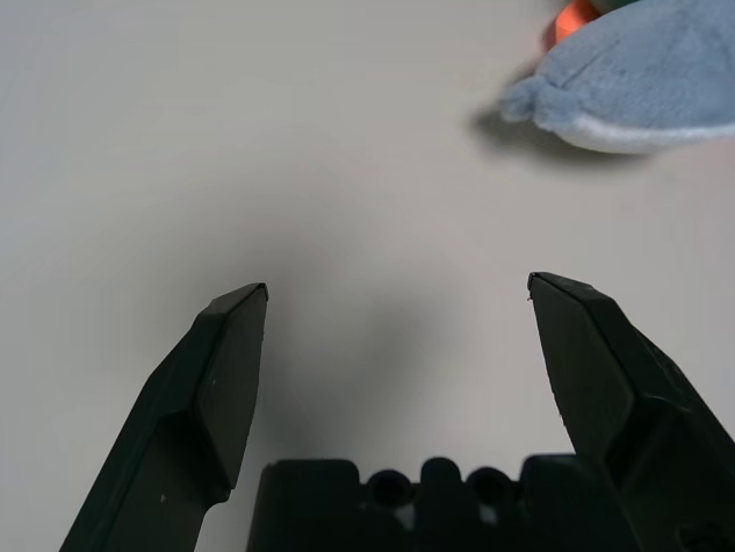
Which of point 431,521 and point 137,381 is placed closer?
point 431,521

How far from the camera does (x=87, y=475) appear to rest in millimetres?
188

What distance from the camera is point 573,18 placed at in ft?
0.86

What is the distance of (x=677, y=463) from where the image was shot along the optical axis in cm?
7.1

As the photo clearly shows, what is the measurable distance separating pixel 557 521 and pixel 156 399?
0.212ft

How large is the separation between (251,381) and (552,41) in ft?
0.86

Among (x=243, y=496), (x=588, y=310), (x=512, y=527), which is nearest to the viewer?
(x=512, y=527)

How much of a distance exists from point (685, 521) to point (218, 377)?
8.1 cm

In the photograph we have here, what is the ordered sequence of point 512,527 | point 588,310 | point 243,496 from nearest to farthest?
point 512,527
point 588,310
point 243,496

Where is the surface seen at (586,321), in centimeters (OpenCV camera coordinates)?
(4.5, 0.9, 9.3)

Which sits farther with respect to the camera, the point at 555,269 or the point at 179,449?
the point at 555,269

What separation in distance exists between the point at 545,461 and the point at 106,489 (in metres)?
0.06

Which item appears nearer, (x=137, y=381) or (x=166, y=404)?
(x=166, y=404)

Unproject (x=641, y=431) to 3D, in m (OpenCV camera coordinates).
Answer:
(0.046, 0.026, 0.077)

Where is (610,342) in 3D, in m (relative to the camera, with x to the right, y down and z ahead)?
(0.046, 0.013, 0.086)

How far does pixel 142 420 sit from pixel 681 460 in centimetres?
8.6

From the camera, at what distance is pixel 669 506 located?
72 mm

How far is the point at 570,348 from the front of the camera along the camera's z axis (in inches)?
3.95

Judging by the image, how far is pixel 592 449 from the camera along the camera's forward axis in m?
0.09

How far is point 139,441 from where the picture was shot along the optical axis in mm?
71

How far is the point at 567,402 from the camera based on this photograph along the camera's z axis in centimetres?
10.1

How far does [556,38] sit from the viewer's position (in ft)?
0.85

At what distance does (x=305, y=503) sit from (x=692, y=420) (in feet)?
0.20
